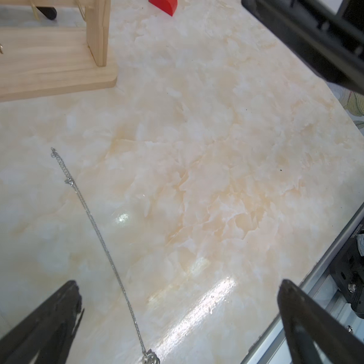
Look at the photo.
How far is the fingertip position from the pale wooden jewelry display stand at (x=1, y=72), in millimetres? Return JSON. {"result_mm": 276}
